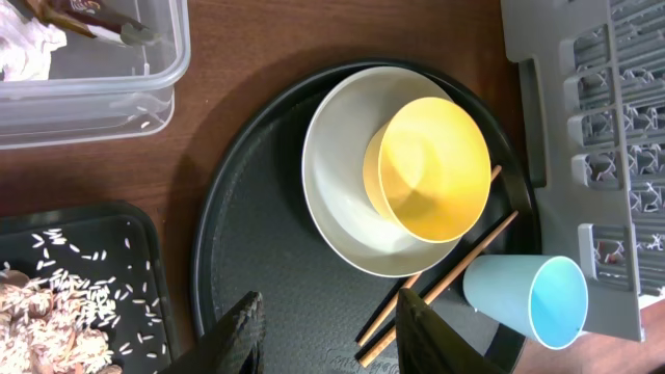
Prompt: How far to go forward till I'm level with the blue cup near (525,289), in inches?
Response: The blue cup near (525,289): 6 inches.

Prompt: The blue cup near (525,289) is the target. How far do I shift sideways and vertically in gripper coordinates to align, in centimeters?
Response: Go 16 centimeters right and 13 centimeters down.

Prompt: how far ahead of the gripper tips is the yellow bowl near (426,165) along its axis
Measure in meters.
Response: 0.24 meters or so.

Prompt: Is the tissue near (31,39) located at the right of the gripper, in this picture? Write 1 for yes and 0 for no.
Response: 0

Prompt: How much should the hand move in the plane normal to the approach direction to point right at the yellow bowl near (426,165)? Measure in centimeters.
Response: Move 9 centimeters right and 5 centimeters down.

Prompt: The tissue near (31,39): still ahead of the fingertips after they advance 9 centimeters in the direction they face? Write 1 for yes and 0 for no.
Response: 1

